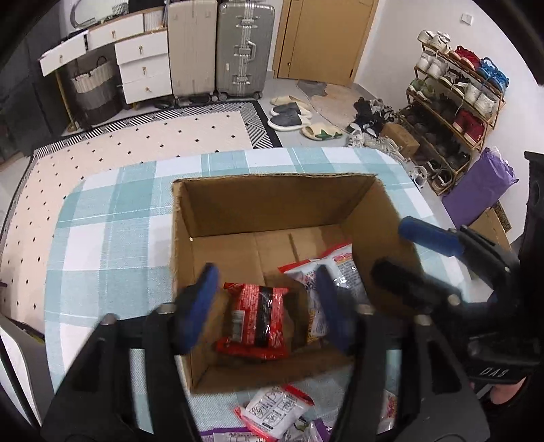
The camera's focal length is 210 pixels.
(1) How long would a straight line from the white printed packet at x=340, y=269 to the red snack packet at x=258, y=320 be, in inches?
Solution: Roughly 4.3 inches.
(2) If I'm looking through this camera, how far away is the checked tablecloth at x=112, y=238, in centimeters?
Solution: It's 26.1 centimeters away.
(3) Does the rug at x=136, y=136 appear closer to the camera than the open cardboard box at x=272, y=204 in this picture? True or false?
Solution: false
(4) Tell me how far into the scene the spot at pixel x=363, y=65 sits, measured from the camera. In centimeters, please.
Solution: Estimated at 212.5 centimeters.
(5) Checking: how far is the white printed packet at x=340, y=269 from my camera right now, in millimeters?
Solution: Somewhere near 229 millimeters.
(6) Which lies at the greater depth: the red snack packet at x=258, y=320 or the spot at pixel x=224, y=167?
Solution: The spot at pixel x=224, y=167 is deeper.
